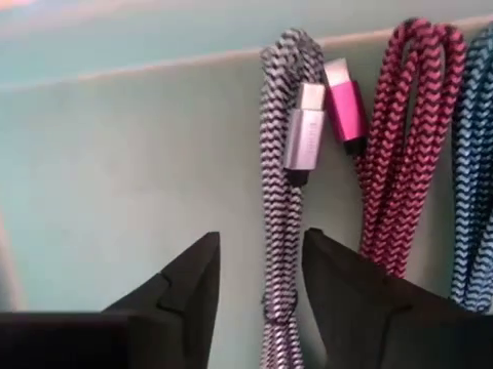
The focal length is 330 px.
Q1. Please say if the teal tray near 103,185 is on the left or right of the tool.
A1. Left.

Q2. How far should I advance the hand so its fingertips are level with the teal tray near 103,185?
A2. 5.4 centimetres.

